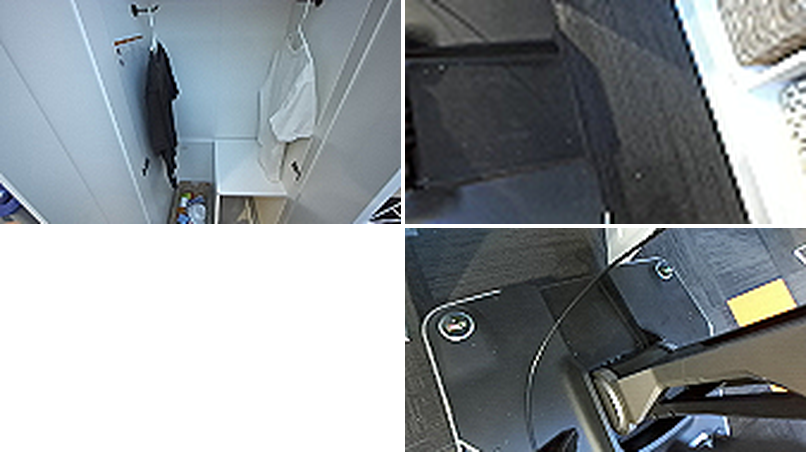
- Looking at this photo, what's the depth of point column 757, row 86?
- Around 79.2 cm.
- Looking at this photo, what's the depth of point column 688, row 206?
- Around 78.9 cm.
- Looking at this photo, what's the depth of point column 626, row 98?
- Around 82.2 cm.
